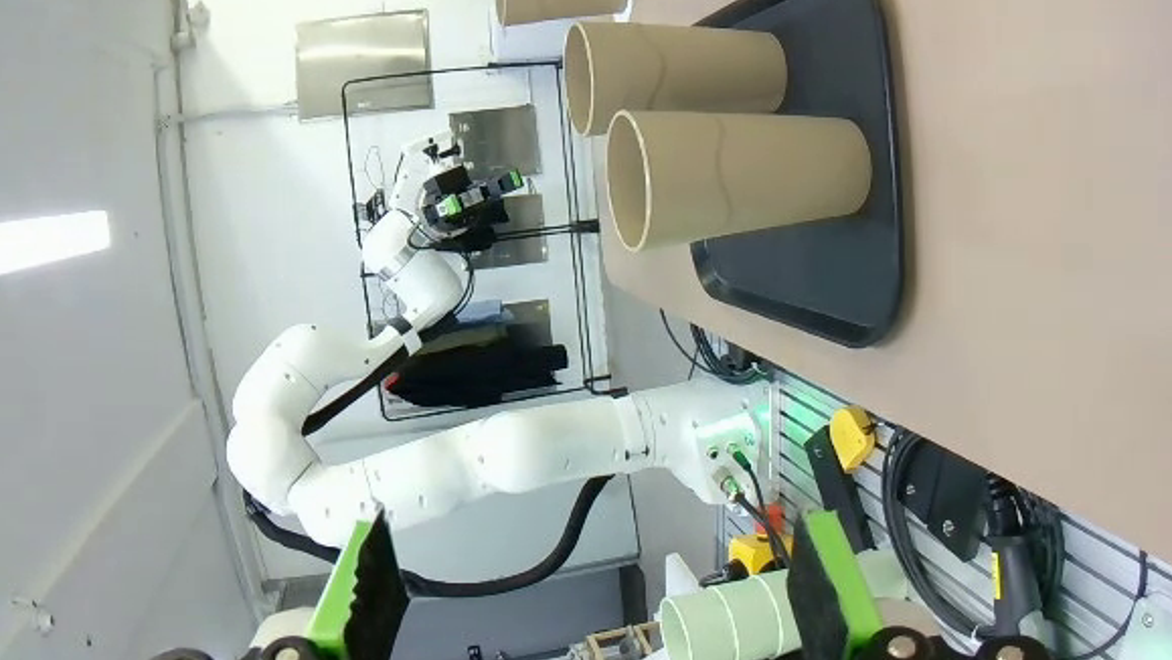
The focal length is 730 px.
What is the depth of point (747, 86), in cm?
51.8
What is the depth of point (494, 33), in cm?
408.0
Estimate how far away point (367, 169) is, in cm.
407.4
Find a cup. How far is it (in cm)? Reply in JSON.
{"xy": [622, 65], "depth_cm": 47.8}
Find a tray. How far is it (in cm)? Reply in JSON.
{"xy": [824, 278], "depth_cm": 52.4}
